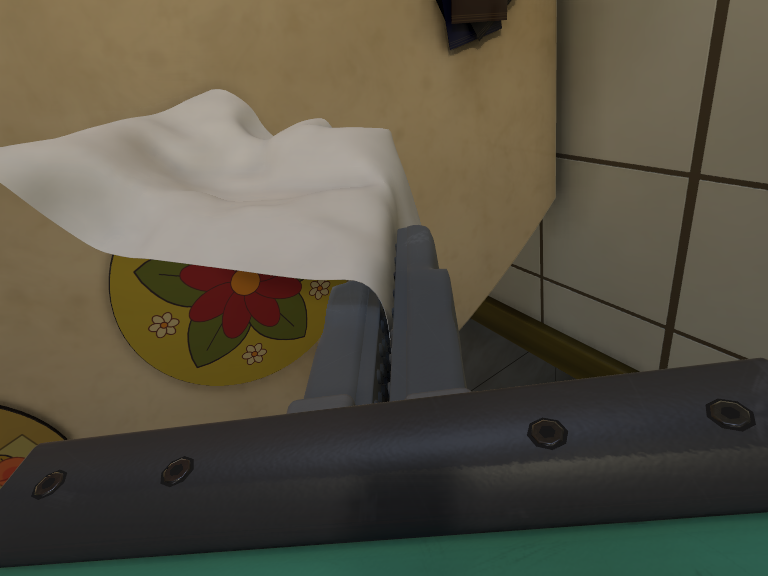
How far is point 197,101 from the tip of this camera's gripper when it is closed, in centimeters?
15.6

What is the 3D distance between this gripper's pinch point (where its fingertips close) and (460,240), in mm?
270

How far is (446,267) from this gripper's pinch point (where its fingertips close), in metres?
0.27

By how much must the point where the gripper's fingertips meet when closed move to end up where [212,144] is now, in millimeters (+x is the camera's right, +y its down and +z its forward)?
(-83, -55, 59)

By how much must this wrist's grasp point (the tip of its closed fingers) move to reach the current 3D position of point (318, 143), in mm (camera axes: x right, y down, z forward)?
(-31, -47, 31)

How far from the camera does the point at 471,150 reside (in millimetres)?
383

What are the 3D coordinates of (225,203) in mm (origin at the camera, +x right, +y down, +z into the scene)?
(-52, -28, 150)

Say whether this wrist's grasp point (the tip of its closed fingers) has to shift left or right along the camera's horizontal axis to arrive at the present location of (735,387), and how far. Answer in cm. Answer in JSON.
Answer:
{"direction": "right", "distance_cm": 3.9}

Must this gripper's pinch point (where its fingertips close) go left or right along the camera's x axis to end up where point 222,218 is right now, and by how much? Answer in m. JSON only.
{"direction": "left", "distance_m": 0.052}

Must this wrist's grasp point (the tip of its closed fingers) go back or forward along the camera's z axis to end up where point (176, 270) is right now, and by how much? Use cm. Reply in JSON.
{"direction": "forward", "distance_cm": 13.0}

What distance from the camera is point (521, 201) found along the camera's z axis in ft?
1.44

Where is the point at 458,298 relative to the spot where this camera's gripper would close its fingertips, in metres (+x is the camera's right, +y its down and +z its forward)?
(0.066, 0.021, 0.285)

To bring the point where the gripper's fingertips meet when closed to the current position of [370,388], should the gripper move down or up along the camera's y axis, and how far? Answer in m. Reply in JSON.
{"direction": "down", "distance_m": 0.030}

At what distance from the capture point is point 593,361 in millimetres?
521

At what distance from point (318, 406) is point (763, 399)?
0.209 ft

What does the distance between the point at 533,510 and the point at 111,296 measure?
279 millimetres

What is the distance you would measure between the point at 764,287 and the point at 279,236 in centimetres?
39.1

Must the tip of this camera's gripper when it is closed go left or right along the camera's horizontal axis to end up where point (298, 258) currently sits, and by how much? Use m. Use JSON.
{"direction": "left", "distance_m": 0.026}

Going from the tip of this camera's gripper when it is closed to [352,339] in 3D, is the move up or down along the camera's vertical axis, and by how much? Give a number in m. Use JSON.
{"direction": "down", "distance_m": 0.022}

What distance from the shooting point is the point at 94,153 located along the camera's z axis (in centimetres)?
15.8
